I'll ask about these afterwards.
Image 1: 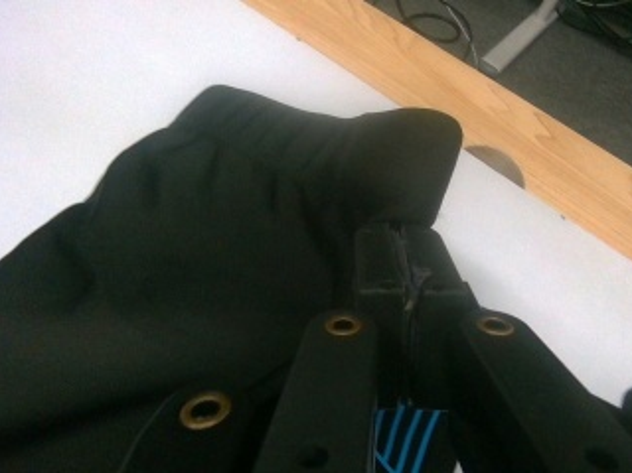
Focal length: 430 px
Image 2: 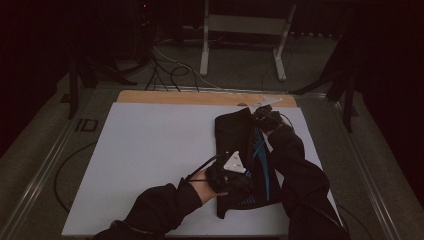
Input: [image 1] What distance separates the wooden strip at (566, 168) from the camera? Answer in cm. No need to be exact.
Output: 29 centimetres
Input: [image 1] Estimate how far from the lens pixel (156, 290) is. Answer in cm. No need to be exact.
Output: 18 centimetres
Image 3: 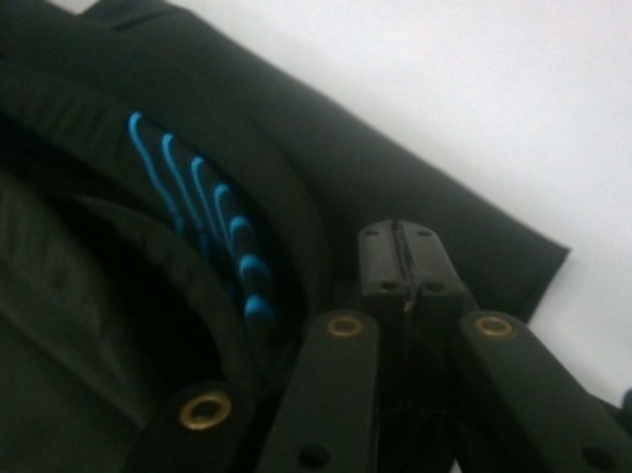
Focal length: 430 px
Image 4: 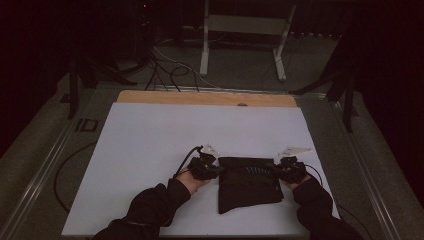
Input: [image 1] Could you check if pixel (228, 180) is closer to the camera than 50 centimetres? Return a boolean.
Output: true
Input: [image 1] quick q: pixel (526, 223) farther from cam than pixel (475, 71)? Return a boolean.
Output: false
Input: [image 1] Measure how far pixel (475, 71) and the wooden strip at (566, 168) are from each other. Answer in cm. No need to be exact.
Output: 10 centimetres
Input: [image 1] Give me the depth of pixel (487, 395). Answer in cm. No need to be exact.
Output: 6 centimetres
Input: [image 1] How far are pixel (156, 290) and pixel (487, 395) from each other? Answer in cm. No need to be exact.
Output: 15 centimetres
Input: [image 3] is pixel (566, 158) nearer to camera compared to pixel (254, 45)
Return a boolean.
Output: true
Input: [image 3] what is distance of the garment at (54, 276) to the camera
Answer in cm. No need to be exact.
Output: 15 centimetres
